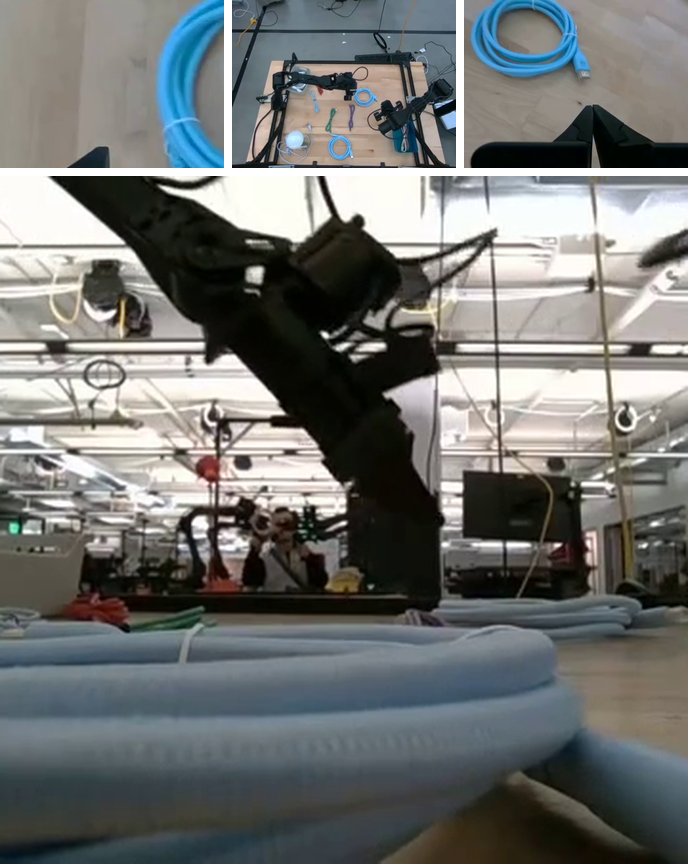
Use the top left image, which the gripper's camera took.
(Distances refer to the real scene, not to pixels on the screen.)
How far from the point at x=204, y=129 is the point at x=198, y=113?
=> ~11 millimeters
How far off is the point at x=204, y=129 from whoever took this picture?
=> ~190 millimeters
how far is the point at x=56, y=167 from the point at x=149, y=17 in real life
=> ~117 millimeters
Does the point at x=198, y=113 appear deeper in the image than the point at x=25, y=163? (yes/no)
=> no
